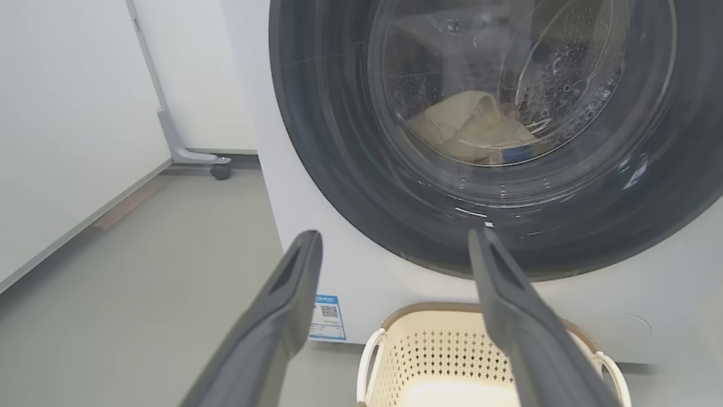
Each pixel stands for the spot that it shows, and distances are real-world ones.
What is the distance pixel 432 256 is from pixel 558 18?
0.306 m

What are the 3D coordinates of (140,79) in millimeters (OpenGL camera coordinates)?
(-608, 343, -1065)

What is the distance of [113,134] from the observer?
100.8cm

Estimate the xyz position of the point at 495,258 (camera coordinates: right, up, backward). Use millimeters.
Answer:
(32, -13, -89)

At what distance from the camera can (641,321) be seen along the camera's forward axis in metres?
0.517

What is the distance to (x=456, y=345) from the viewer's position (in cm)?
57.9

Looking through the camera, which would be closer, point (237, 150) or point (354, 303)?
point (354, 303)

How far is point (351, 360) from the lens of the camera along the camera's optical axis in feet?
1.986

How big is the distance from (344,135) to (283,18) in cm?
13.7

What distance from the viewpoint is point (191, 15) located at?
0.977 meters

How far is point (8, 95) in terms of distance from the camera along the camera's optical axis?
75.3cm

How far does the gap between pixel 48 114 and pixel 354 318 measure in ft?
2.618

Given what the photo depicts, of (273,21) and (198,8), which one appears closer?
(273,21)

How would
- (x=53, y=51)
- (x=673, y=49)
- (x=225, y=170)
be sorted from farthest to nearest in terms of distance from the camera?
1. (x=225, y=170)
2. (x=53, y=51)
3. (x=673, y=49)

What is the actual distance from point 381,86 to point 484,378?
461 millimetres

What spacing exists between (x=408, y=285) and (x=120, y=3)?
3.300 feet

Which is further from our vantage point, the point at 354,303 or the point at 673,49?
the point at 354,303

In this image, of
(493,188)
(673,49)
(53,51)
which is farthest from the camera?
(53,51)

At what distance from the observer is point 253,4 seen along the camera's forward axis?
40.4 cm

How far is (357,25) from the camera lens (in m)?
0.403

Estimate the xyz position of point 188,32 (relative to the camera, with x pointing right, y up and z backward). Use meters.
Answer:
(-0.451, 0.448, -1.006)

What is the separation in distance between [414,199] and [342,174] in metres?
0.093

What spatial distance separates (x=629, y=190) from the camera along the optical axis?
38.8cm
